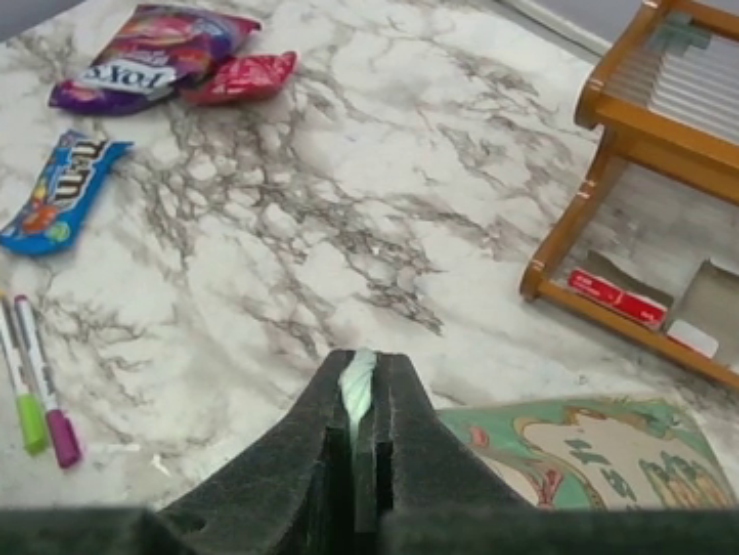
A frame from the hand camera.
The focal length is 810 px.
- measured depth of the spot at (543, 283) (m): 0.562
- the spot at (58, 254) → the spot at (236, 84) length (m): 0.210
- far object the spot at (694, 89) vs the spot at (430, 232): spot at (430, 232)
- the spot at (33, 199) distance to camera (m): 0.655
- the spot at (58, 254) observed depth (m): 0.634
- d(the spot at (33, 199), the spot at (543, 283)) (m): 0.408
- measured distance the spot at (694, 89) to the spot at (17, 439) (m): 0.495
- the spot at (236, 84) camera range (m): 0.709
